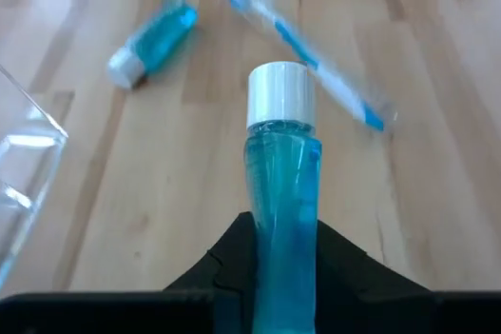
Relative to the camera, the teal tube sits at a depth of 8.8 centimetres.
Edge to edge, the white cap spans 2.1 centimetres.
